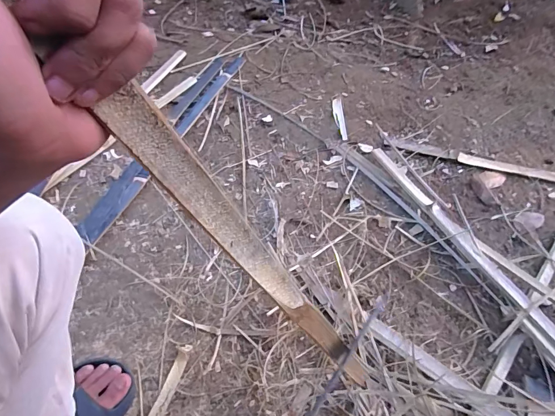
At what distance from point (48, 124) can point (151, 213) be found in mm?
644

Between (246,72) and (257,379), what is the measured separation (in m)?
0.83

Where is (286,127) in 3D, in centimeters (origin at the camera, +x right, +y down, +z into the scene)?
(2.3, -21.1, 94.9)

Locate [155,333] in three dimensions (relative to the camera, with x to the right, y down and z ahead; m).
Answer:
(-0.214, 0.220, 0.638)

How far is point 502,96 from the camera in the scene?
1.10 m

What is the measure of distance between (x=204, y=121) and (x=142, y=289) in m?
0.47

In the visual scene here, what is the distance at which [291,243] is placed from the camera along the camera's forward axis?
754 mm

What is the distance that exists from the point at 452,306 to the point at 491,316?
0.08 m

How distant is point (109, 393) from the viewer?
1.807 ft

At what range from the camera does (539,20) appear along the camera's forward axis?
136.2 cm

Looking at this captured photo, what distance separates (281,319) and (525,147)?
82.0 cm

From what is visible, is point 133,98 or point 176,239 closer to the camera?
point 133,98

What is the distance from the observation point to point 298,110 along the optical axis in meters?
1.00

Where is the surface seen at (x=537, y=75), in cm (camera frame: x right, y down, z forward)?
(84.3, -43.2, 118.1)

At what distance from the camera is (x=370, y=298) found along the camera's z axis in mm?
714

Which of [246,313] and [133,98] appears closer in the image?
[133,98]

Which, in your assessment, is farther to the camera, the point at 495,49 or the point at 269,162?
the point at 495,49

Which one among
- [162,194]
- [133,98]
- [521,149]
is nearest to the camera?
[133,98]

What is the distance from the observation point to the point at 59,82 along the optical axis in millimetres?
152

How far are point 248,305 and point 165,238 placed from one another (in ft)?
0.72

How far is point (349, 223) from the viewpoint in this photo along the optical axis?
80.3 cm

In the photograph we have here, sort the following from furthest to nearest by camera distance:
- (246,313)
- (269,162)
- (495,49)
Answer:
(495,49)
(269,162)
(246,313)

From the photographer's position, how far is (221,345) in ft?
2.11
